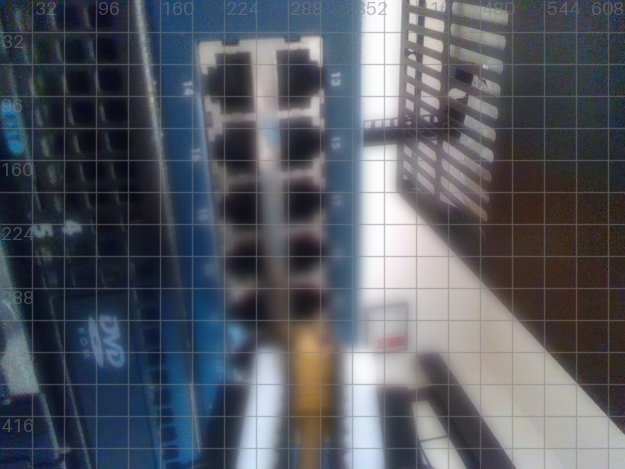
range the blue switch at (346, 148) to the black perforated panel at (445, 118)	347 mm
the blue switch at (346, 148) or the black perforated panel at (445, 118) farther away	the black perforated panel
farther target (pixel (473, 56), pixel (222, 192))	pixel (473, 56)
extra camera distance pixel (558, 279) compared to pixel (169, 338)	200 mm
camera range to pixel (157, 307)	131 mm
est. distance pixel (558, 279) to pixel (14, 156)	298 mm
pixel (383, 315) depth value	3912 mm
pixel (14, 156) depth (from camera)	108 mm
